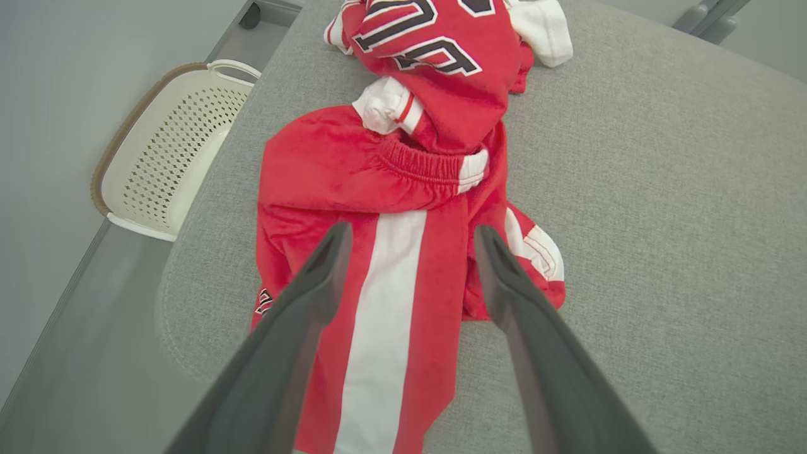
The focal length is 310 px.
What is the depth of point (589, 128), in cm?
27.1
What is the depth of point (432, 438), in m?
0.208
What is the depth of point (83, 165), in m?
0.422
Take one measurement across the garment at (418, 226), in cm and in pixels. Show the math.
Physical size ~ 20.4 cm
Endpoints: (257, 221), (542, 230)
Apparent size = sqrt((542 - 257)**2 + (230 - 221)**2) = 285 px
